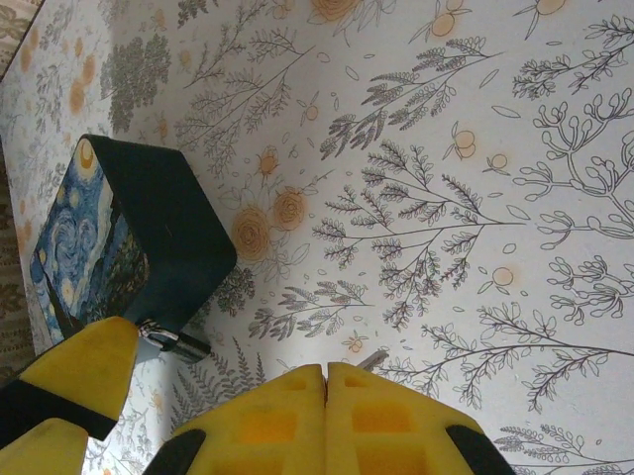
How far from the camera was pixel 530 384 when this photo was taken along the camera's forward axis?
0.18 m

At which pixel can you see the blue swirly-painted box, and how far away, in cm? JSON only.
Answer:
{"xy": [150, 233], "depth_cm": 24.9}

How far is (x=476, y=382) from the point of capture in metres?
0.19

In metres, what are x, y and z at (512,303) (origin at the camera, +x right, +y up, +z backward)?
(0.092, -0.031, -0.183)

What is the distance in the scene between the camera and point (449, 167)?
0.647 feet

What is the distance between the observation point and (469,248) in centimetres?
19.3

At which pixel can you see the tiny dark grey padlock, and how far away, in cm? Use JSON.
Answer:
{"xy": [178, 343], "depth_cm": 30.1}

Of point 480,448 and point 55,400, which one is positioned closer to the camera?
point 480,448

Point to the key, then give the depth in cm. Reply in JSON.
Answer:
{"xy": [373, 357], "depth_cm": 22.7}

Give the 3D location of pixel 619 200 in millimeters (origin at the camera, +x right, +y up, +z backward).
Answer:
(123, 15, -157)

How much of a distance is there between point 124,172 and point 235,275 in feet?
0.35

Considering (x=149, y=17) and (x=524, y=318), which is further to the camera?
(x=149, y=17)

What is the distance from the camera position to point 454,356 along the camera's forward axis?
0.20 m

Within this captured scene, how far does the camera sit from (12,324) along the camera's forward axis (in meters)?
0.63

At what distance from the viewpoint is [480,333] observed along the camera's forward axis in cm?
19.2

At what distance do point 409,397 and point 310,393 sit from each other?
0.02m

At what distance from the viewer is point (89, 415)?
0.22 meters

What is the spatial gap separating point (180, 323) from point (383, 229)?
0.668 ft

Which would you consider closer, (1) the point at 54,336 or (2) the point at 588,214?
(2) the point at 588,214

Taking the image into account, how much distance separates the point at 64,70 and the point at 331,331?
0.47 metres
